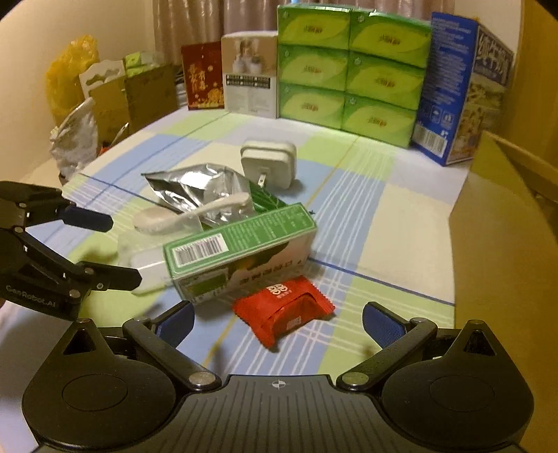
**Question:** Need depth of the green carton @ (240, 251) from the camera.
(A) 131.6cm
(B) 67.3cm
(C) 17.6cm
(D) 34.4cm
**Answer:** (C) 17.6cm

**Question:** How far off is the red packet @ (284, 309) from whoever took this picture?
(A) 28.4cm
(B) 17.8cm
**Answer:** (B) 17.8cm

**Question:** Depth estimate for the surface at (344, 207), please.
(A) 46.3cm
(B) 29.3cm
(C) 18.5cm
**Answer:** (B) 29.3cm

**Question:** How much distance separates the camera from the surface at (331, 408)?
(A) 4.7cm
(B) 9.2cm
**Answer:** (A) 4.7cm

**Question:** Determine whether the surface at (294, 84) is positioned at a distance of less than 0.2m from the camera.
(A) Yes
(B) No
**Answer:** (B) No

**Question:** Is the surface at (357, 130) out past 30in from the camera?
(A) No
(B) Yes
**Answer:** (A) No

